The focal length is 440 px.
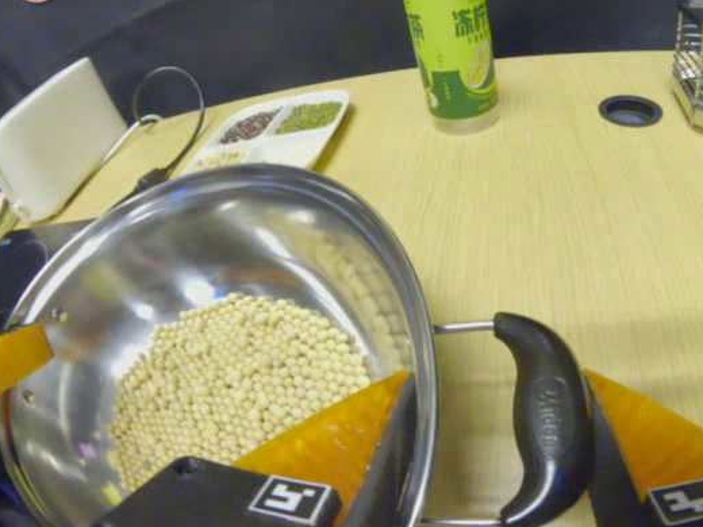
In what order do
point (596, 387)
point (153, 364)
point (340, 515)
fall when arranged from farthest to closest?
1. point (153, 364)
2. point (596, 387)
3. point (340, 515)

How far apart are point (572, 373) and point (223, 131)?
44.1cm

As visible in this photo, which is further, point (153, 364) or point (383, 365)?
point (153, 364)

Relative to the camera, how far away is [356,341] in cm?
22.1

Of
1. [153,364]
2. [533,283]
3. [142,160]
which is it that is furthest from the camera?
[142,160]

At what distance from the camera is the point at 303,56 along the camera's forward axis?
1.916 ft

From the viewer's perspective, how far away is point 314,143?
0.367 metres

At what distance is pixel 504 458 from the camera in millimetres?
161

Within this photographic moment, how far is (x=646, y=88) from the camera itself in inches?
11.90

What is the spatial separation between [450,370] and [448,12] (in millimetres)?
263

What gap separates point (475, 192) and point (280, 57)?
18.69 inches

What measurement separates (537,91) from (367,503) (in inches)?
15.66

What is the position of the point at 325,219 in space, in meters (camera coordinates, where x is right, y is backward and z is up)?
(-0.013, -0.207, 0.023)

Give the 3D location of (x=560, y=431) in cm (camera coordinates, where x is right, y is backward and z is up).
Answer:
(5.1, -9.9, -5.4)

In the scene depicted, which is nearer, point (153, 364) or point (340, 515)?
point (340, 515)

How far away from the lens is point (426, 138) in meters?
0.346

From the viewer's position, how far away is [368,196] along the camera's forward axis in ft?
1.041

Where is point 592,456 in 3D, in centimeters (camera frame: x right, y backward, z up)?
(5.8, -9.2, -6.1)

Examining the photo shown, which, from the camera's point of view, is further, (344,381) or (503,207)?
(503,207)

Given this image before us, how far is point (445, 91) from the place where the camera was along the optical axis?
30.9cm

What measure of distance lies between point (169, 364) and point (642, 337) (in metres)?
0.266

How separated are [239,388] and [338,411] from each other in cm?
11.6

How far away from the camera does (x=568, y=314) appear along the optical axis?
7.67 inches
